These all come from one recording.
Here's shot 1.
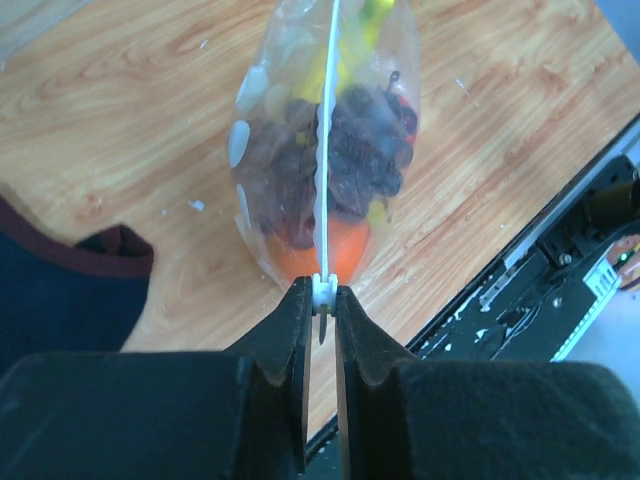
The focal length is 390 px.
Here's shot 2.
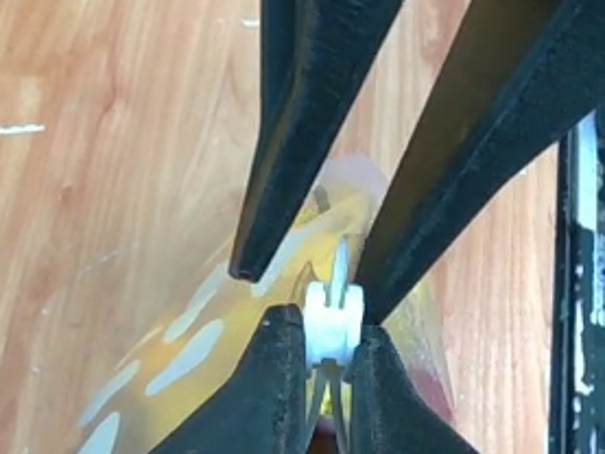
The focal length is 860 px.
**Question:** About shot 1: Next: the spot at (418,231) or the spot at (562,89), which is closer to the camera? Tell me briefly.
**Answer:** The spot at (418,231) sits closer.

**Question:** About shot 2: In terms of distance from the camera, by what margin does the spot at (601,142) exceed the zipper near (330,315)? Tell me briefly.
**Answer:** Looks like 33.5cm.

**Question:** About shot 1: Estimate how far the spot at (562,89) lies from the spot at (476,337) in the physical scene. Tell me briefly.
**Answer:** Roughly 35.2cm.

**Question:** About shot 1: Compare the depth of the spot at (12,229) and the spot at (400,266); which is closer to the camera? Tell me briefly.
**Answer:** The spot at (12,229) is nearer.

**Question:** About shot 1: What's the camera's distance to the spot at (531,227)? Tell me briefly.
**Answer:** Looks like 45.6cm.

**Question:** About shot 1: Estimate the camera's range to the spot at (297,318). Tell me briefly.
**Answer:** Roughly 10.6cm from the viewpoint.

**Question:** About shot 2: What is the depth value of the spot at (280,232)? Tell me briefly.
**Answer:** Approximately 14.2cm.

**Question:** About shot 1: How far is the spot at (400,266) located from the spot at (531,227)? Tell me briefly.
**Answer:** 18.1cm or so.

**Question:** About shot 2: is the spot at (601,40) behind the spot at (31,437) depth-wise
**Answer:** Nope.

